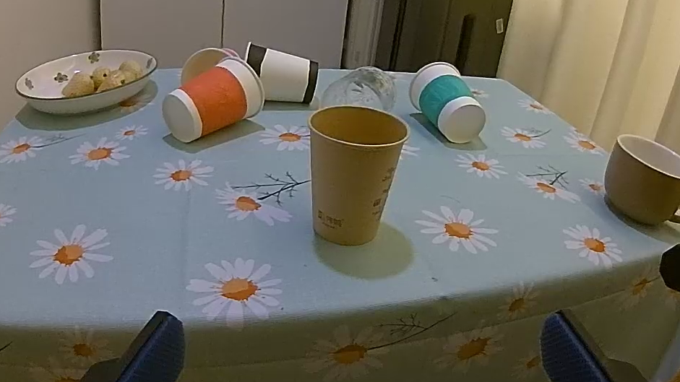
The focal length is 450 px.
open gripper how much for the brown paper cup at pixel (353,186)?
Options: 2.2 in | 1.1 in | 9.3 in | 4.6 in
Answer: 2.2 in
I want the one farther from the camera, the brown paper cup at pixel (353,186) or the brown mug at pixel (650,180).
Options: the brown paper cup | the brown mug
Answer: the brown mug
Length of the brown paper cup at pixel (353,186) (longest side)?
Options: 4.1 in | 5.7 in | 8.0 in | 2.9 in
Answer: 4.1 in
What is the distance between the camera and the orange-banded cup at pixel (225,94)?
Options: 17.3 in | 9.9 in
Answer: 17.3 in
